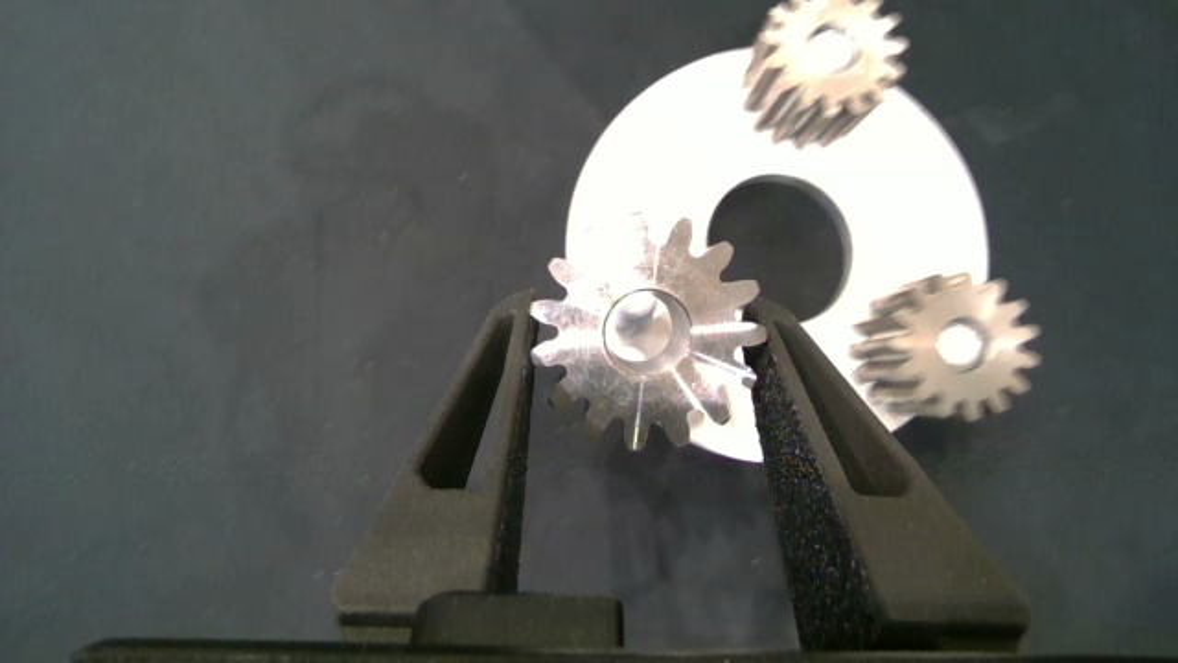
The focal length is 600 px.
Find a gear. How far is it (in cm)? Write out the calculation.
Pixel: (652, 332)
Edges: (562, 379), (755, 284)
Apparent size = √((755 − 562)² + (379 − 284)²) = 215 px
True size ≈ 3.7 cm
Depth = focal length × true size / apparent size = 600 × 3.7 / 215 = 10.3 cm
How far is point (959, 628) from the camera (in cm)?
6.3
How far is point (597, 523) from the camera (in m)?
0.195
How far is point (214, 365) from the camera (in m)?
0.193
